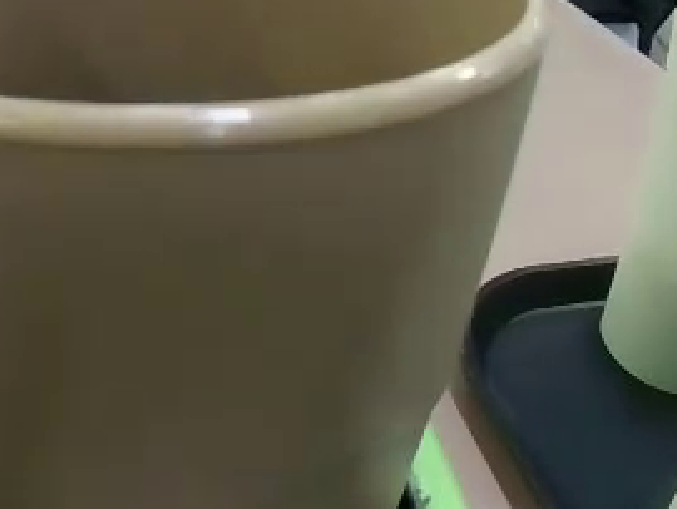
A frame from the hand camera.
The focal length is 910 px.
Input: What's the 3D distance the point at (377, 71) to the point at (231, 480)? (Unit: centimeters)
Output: 5.6 centimeters
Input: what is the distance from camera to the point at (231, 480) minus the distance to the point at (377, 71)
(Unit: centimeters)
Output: -3.5 centimeters
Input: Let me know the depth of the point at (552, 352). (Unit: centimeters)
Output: 35.7 centimeters
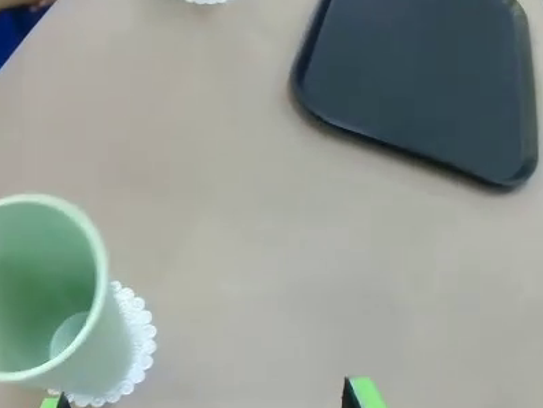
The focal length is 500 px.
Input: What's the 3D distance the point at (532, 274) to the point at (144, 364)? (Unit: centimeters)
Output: 34.4 centimeters
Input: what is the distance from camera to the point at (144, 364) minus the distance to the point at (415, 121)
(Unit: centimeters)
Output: -13.0 centimeters
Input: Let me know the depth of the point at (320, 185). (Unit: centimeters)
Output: 42.5 centimeters
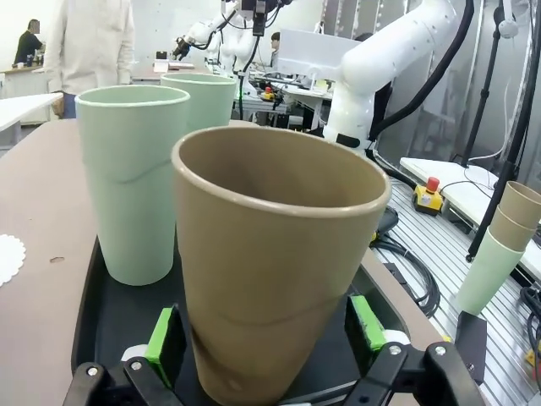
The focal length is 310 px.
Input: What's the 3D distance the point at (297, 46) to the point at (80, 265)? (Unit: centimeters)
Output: 223.1 centimeters
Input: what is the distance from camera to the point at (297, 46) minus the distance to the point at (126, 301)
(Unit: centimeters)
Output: 183.7 centimeters
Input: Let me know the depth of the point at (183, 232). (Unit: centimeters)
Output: 10.6 centimeters
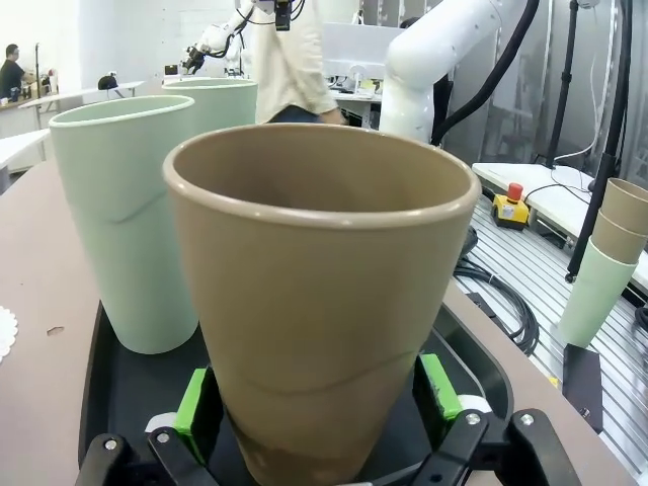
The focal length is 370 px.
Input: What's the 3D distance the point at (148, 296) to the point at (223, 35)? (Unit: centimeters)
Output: 203.2 centimeters
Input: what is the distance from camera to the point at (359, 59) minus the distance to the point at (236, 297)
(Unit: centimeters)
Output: 197.3 centimeters
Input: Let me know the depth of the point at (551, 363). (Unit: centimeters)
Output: 42.6 centimeters
